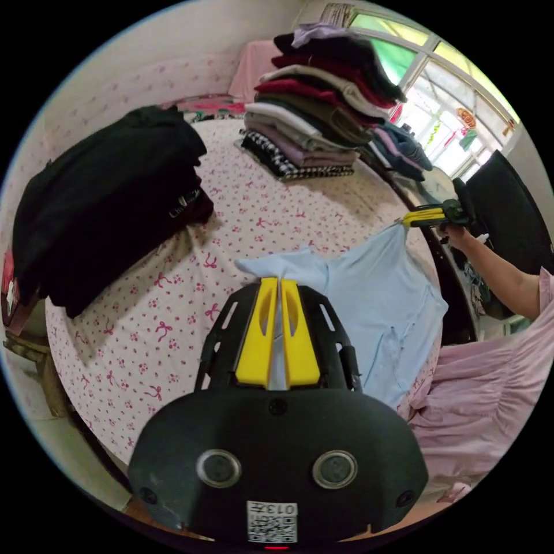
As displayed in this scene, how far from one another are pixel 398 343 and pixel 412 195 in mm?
713

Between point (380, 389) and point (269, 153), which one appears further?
point (269, 153)

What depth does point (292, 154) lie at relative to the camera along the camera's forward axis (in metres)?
0.319

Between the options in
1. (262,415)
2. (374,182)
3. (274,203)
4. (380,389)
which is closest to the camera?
(262,415)

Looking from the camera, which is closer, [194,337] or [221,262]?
[194,337]

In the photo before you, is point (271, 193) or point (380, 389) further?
point (271, 193)

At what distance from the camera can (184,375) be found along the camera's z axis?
0.583ft

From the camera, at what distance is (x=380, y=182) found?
527 mm

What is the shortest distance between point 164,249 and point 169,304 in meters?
0.096

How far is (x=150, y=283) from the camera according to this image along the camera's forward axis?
0.207m

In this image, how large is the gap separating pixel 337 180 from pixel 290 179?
17.2 cm

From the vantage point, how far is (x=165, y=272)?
0.220 metres

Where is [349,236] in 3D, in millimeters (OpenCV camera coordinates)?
(161, -104, 341)

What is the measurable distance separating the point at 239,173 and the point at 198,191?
16.2 cm

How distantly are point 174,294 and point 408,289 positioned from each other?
494 mm

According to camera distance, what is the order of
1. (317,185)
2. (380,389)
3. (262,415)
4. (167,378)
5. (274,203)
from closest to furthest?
(262,415) → (167,378) → (380,389) → (274,203) → (317,185)

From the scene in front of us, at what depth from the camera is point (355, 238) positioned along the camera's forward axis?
1.133 ft

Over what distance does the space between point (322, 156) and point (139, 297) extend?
504 millimetres

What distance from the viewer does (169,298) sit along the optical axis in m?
0.209

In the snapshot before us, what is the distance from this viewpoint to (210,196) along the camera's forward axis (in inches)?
11.47

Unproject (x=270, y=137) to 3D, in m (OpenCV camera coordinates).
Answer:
(-0.020, -0.380, 0.329)

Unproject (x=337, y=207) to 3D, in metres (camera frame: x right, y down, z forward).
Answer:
(0.150, -0.188, 0.371)

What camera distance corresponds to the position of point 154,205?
0.176 metres
